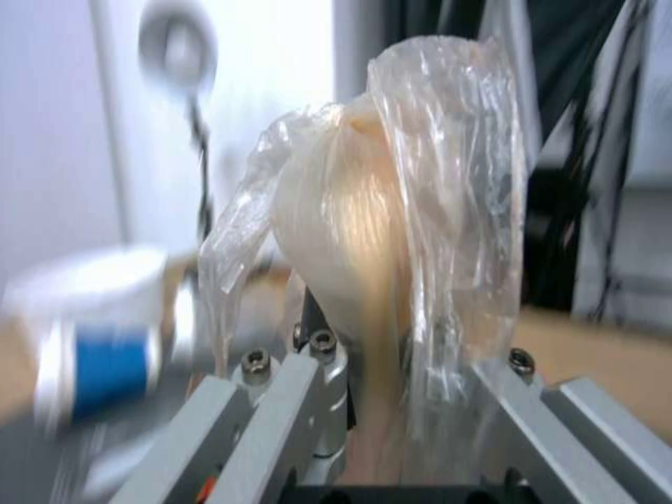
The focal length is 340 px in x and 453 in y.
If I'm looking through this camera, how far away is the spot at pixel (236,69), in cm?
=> The spot at pixel (236,69) is at a depth of 85.2 cm.
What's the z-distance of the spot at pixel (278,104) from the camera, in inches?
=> In camera coordinates, the spot at pixel (278,104) has a depth of 31.9 in.
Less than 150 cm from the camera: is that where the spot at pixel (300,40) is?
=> Yes
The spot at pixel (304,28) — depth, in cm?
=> From where the picture was taken, the spot at pixel (304,28) is about 75.4 cm away.
